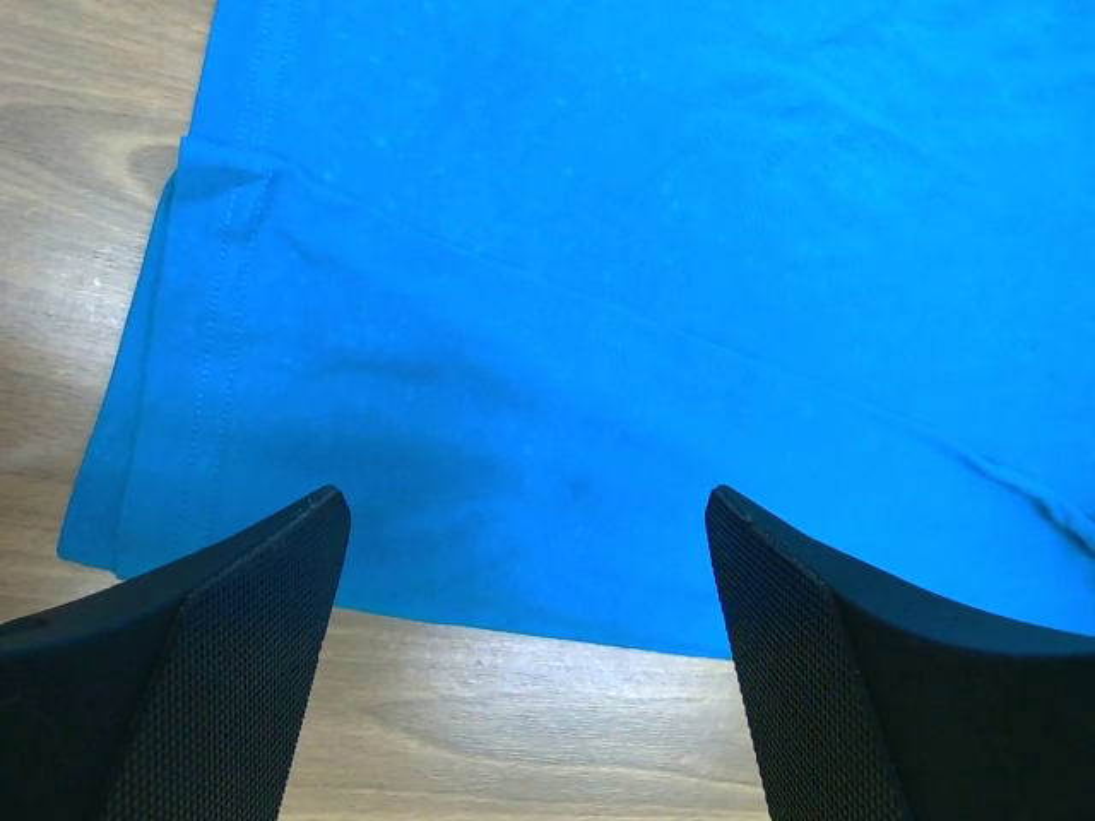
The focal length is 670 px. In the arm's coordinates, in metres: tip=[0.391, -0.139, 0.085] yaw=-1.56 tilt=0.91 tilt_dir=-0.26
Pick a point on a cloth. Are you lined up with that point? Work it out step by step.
Cloth: at (526, 274)
Going straight down, the gripper lands at: (460, 476)
Offset right in the image: about 0.021 m
Offset up in the image: about 0.065 m
Image right, in the arm's axes = (cos(yaw), sin(yaw)) = (cos(-1.56), sin(-1.56)) = (0.011, -1.000)
Image up, in the arm's axes = (-sin(yaw), cos(yaw)) = (1.000, 0.011)
Move = offset right * image right + offset up * image up = 0.021 * (0.011, -1.000) + 0.065 * (1.000, 0.011) = (0.065, -0.020) m
Target = tip + move = (0.391, -0.139) + (0.065, -0.020) = (0.456, -0.159) m
Distance to move = sqrt(0.065^2 + (-0.020)^2) = 0.068 m
Lined up (within 0.02 m)? 0.068 >= 0.02, so no
